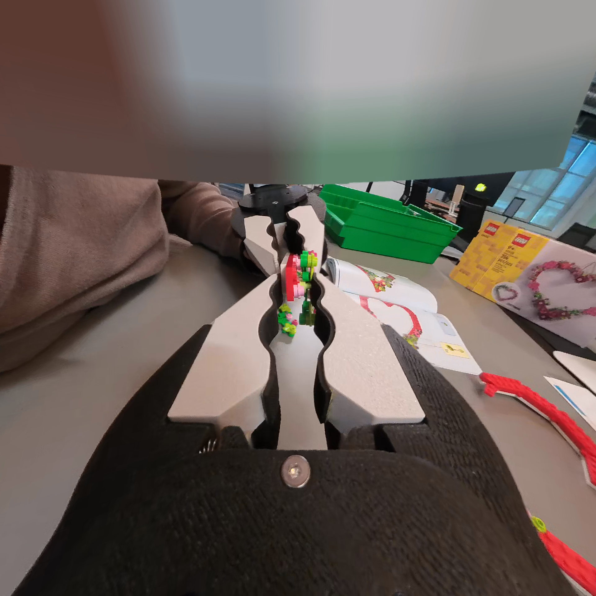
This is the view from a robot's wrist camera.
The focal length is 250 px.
I'm wondering how far the point at (158, 506) is from the open instruction booklet seen at (403, 306).
That's roughly 37.4 cm.
Which is closer to the camera if you compare the point at (326, 391) and the point at (158, 506)?
Closer: the point at (158, 506)
Which one's further back, the point at (22, 454) or the open instruction booklet seen at (403, 306)?
I think the open instruction booklet seen at (403, 306).
